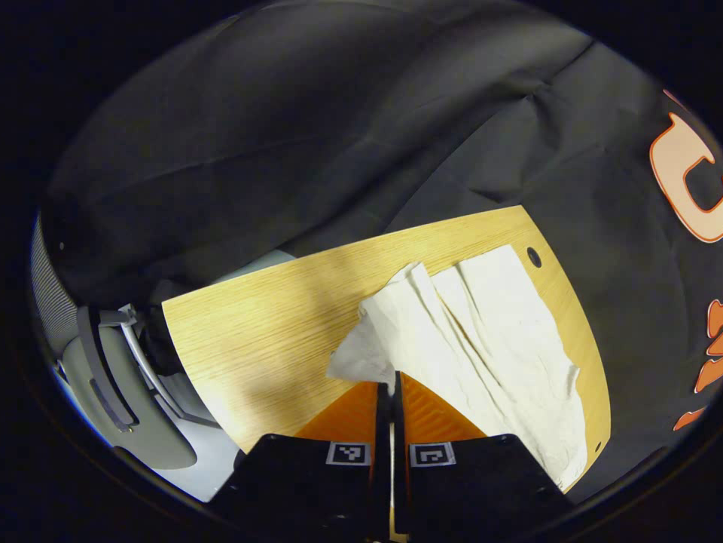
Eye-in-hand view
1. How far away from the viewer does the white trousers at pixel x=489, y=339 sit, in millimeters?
~286 mm
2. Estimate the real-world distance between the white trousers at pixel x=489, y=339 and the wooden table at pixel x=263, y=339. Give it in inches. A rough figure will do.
~11 in
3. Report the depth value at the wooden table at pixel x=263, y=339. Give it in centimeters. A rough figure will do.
~20 cm
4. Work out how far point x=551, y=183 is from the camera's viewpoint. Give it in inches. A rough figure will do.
~17 in
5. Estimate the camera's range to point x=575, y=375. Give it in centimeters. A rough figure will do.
~30 cm
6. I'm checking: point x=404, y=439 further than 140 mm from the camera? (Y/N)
N
